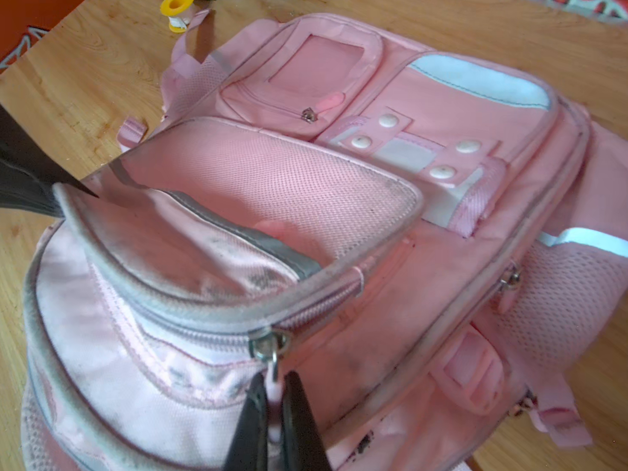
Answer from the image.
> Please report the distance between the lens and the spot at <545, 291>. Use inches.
That's 7.0 in.
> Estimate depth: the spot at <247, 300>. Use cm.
The depth is 9.8 cm.
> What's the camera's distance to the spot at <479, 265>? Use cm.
It's 16.0 cm away.
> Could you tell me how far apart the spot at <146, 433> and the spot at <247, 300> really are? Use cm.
Looks like 6.0 cm.
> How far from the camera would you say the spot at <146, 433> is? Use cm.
About 10.0 cm.
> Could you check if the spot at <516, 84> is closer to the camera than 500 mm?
yes
